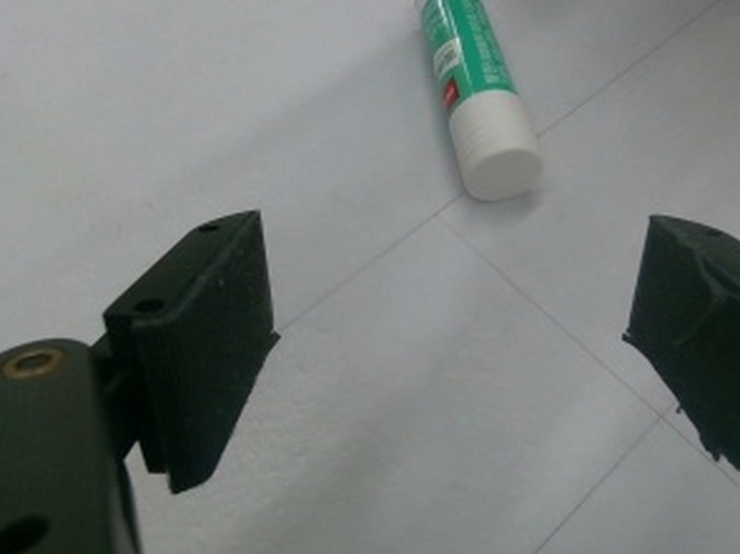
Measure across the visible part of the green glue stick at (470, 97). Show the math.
Actual size ≈ 2.3 cm
Edges: (446, 104), (513, 85)
Size in pixels = sqrt((513 - 446)^2 + (104 - 85)^2) = 70 px
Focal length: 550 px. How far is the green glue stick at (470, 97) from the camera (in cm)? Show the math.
Distance from the camera = focal length * actual size / size in pixels = 550 * 2.3 / 70 = 18.1 cm
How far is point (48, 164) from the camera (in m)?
0.20
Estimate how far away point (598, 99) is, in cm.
20.5
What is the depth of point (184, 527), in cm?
14.0
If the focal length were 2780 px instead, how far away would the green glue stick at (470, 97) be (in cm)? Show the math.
Distance from the camera = focal length * actual size / size in pixels = 2780 * 2.3 / 70 = 91.3 cm
